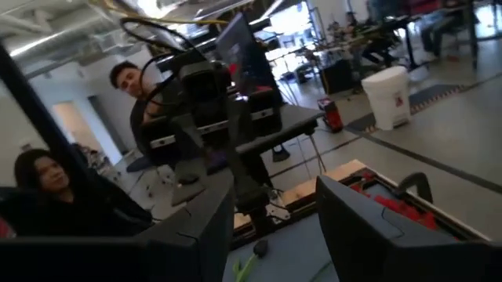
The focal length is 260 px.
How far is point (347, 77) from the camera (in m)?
4.917
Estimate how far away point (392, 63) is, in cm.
453.2
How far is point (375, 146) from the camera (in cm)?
274.1
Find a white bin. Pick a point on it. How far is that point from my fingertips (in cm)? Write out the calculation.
Where the fingertips would meet: pixel (277, 186), depth ≈ 10.9 cm
White bin: pixel (386, 85), depth ≈ 273.1 cm
Forward = object depth - fingertip depth = 273.1 - 10.9 = 262.2 cm
Right of the fingertips ≈ 142.3 cm
Down from the fingertips ≈ -63.0 cm
Distance = sqrt(forward^2 + right^2 + down^2) = sqrt(262.2^2 + 142.3^2 + (-63.0)^2) = 304.9 cm
